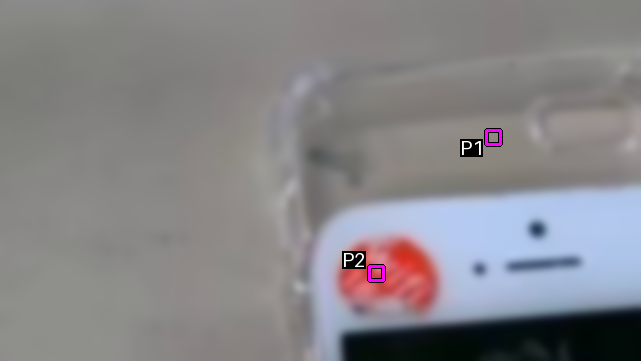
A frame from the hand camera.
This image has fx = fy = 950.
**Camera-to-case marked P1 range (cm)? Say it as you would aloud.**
thirteen centimetres

